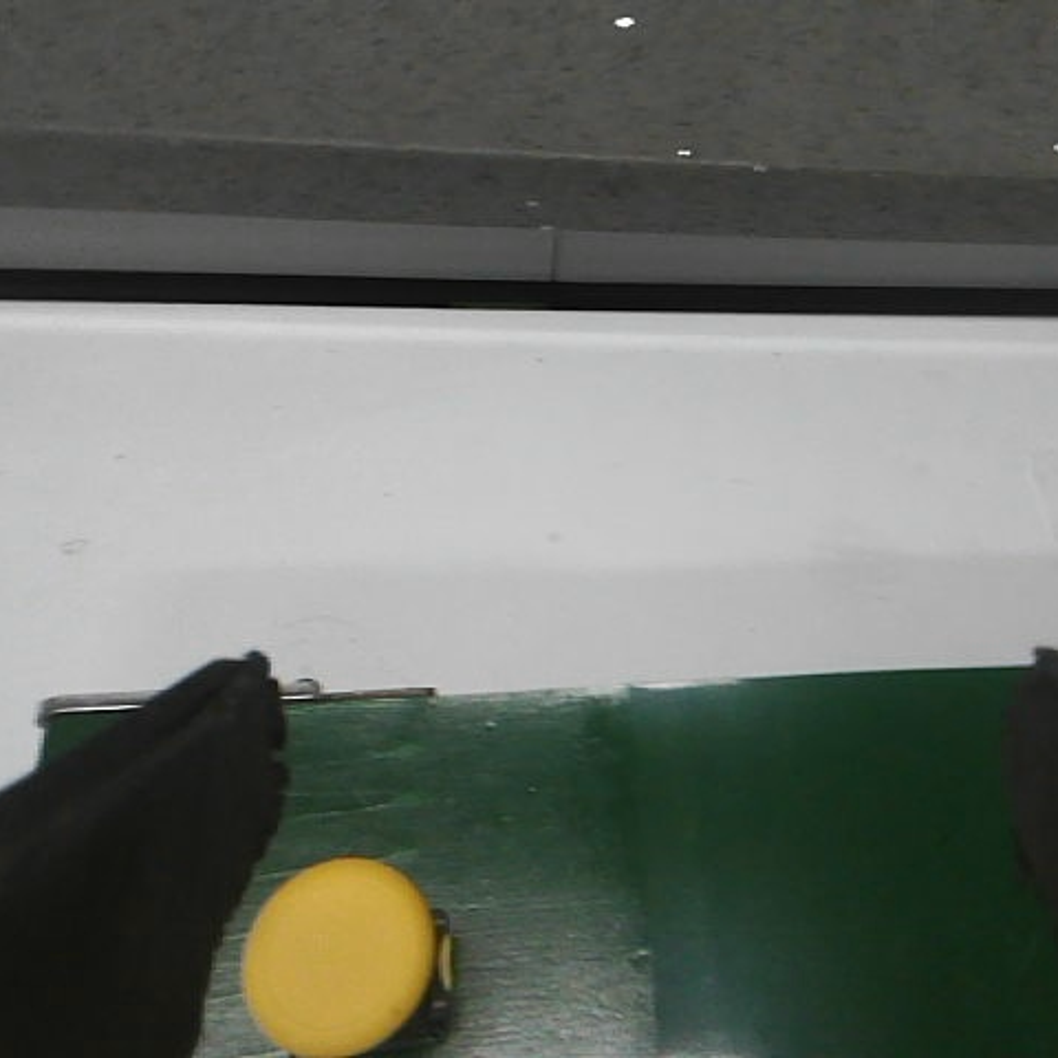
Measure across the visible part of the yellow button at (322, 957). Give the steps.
Physical size ≈ 4.0 cm
Endpoints: (245, 957), (435, 957)
Size in the image = 435 − 245 = 190 px
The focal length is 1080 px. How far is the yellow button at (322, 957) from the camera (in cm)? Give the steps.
Distance from the camera = focal length × physical size / size in the image = 1080 × 4.0 / 190 = 22.7 cm
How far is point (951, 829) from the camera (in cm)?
32.3
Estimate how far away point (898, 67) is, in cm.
45.8
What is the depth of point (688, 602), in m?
0.422
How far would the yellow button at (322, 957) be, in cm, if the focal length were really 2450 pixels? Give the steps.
Distance from the camera = focal length × physical size / size in the image = 2450 × 4.0 / 190 = 51.6 cm
